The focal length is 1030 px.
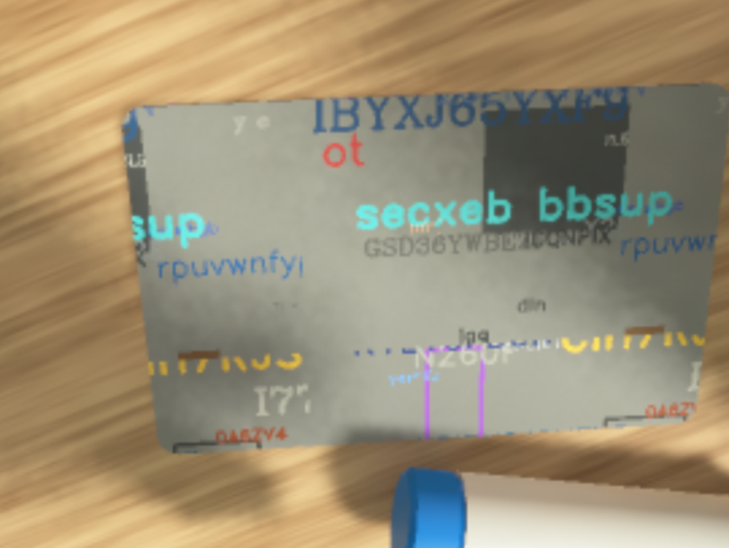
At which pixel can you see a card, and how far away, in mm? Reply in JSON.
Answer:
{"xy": [425, 263], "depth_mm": 153}

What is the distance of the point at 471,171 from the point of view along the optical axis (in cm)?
14.9

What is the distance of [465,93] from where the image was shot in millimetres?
146

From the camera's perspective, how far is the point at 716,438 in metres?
0.168

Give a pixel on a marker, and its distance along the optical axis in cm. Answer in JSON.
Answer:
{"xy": [611, 541], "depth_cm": 15.4}

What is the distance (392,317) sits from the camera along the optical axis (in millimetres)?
155

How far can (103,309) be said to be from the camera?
0.152 metres

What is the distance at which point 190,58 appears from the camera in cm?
14.2

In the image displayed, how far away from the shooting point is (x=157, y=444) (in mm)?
160

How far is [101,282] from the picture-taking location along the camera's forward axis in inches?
5.93
